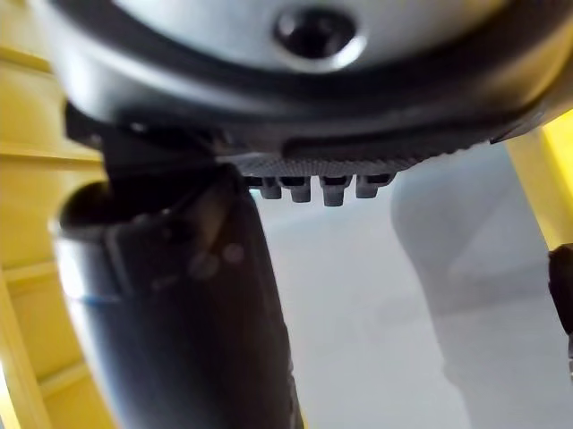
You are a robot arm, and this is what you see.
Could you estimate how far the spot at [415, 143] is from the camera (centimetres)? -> 5.8 cm from the camera.
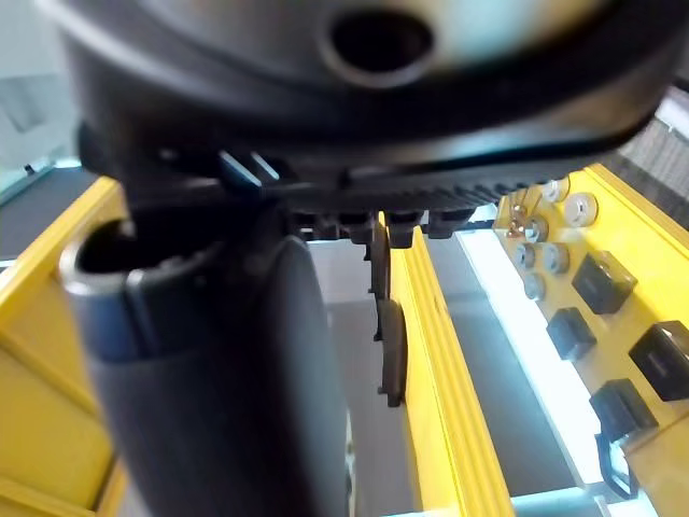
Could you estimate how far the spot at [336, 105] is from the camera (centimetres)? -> 4.8 cm from the camera.
